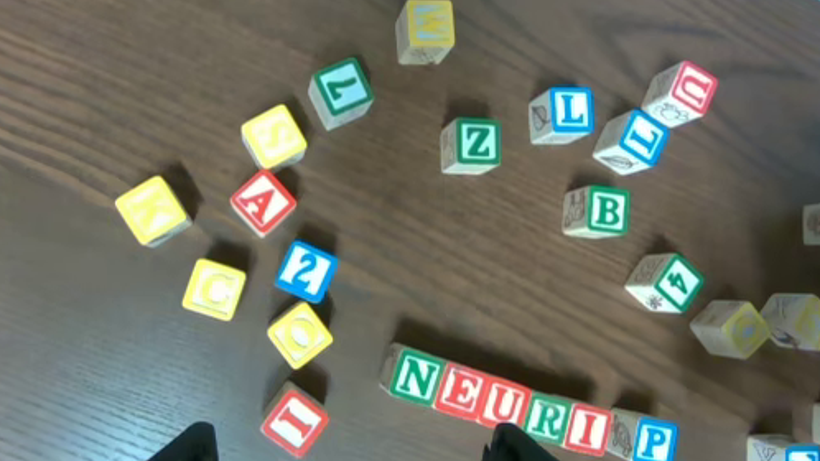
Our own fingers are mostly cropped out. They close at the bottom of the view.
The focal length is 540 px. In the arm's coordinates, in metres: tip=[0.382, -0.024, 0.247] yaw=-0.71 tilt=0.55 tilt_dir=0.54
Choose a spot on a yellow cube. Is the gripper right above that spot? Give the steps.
Yellow cube: pixel (298, 333)
Going straight down, the gripper lands at: (275, 344)
Error right in the image ≈ 0.014 m
Error up in the image ≈ 0.007 m
Image right, in the arm's axes = (cos(yaw), sin(yaw)) = (cos(-0.71), sin(-0.71)) = (0.758, -0.652)
Image up, in the arm's axes = (-sin(yaw), cos(yaw)) = (0.652, 0.758)
Move = error right × image right + error up × image up = 0.014 × (0.758, -0.652) + 0.007 × (0.652, 0.758) = (0.015, -0.004) m
Target = tip + move = (0.382, -0.024) + (0.015, -0.004) = (0.397, -0.028) m
Distance to move = √(0.015² + (-0.004)²) = 0.016 m
Lined up (within 0.02 m)? 0.016 < 0.02, so yes
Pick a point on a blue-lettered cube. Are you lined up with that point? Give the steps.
Blue-lettered cube: pixel (634, 135)
Going straight down, the gripper lands at: (275, 344)
Error right in the image ≈ 0.237 m
Error up in the image ≈ 0.138 m
Image right, in the arm's axes = (cos(yaw), sin(yaw)) = (cos(-0.71), sin(-0.71)) = (0.758, -0.652)
Image up, in the arm's axes = (-sin(yaw), cos(yaw)) = (0.652, 0.758)
Move = error right × image right + error up × image up = 0.237 × (0.758, -0.652) + 0.138 × (0.652, 0.758) = (0.270, -0.050) m
Target = tip + move = (0.382, -0.024) + (0.270, -0.050) = (0.652, -0.074) m
Distance to move = √(0.270² + (-0.050)²) = 0.275 m
Lined up (within 0.02 m)? 0.275 ≥ 0.02, so no
